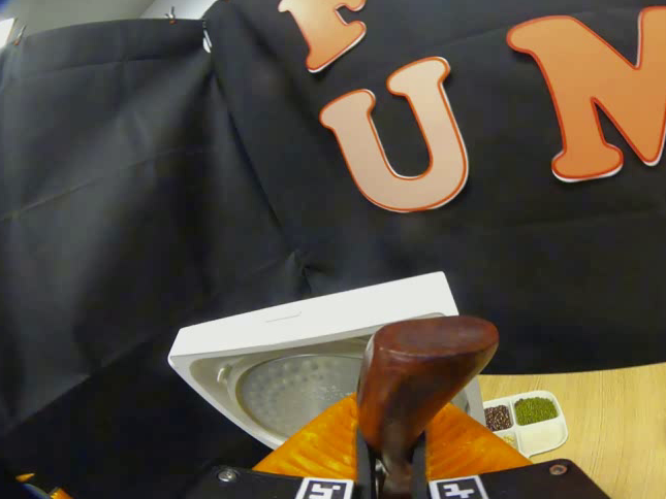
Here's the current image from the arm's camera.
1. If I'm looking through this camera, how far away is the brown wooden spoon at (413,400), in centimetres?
7.8 cm
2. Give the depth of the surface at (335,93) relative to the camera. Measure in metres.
0.646 m
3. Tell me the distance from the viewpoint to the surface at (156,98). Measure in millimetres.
840 mm
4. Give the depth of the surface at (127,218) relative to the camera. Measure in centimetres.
77.5 cm
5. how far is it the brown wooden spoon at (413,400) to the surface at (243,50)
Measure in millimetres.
1006 mm
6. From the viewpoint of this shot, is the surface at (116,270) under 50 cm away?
No
